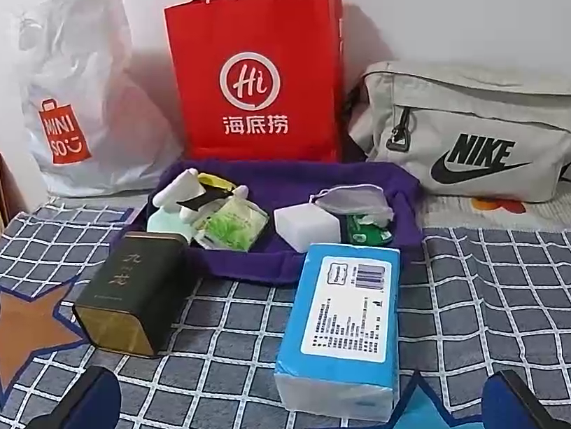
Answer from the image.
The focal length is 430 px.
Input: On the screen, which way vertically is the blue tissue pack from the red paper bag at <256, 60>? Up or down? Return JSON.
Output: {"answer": "down"}
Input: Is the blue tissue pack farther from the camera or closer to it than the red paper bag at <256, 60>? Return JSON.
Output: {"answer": "closer"}
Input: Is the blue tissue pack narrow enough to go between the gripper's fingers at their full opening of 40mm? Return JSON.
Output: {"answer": false}
